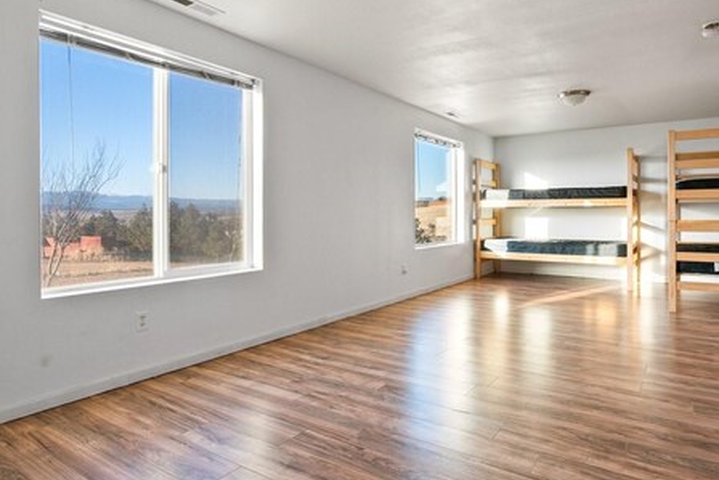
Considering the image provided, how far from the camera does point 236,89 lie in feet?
11.1

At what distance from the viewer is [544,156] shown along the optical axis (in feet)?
22.6

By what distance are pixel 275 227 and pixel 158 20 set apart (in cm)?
150

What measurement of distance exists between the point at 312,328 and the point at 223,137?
5.30ft

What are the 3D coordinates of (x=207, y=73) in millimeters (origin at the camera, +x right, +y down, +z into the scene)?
(-970, -1079, 3132)

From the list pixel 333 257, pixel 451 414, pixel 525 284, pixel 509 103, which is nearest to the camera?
pixel 451 414

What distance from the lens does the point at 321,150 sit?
13.0 ft

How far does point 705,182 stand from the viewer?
409 cm

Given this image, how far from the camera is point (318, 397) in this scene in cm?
245

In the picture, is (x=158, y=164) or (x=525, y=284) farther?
(x=525, y=284)

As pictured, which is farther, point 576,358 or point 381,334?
point 381,334

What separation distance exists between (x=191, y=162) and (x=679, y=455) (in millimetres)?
2944

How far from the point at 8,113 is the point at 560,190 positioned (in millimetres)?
5676

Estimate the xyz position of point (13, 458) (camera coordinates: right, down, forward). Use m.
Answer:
(-1.31, 0.83, 1.92)

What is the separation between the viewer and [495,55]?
11.6ft

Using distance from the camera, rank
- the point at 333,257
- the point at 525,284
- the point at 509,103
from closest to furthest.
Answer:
the point at 333,257 → the point at 509,103 → the point at 525,284

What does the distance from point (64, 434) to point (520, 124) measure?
577 cm

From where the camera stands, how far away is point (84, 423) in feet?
7.27

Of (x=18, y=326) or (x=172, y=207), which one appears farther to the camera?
(x=172, y=207)

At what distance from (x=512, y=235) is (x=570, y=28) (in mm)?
4573

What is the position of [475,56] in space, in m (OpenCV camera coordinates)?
(0.89, -1.39, 3.57)

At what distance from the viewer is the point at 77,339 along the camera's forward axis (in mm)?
2481

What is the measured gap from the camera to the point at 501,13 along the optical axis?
278 centimetres
